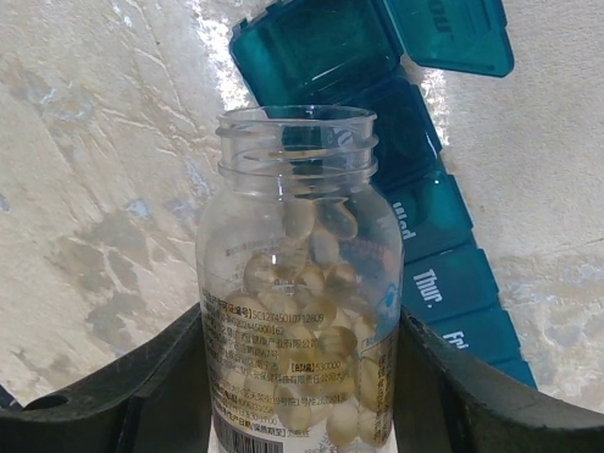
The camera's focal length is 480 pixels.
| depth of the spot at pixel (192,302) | 0.203m |
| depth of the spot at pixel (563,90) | 0.145m |
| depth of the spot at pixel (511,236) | 0.174m |
